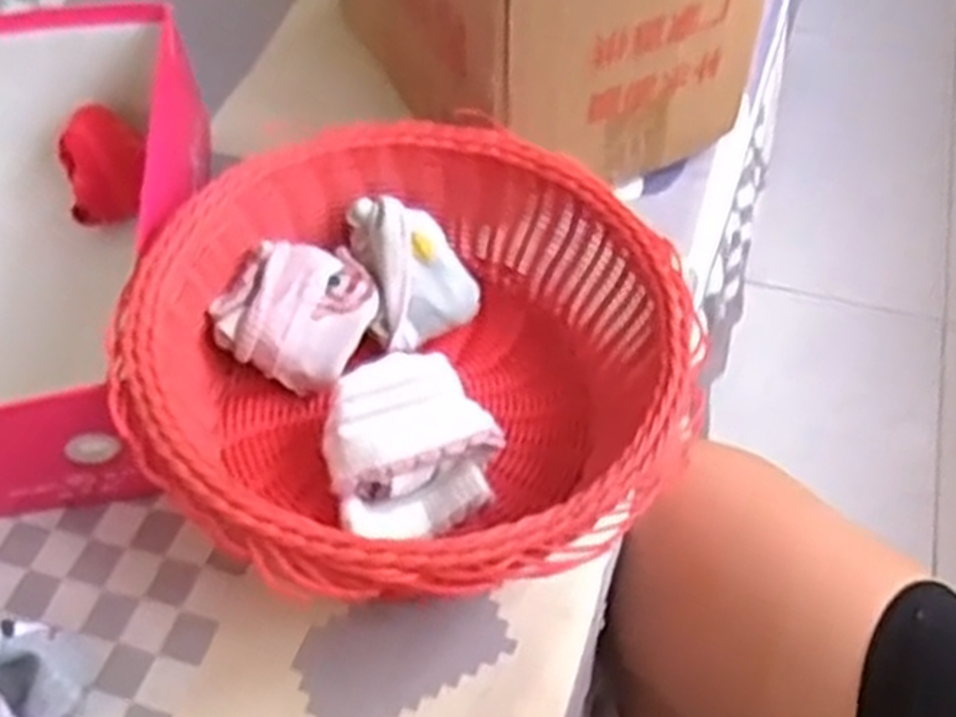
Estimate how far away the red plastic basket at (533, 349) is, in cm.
58.3
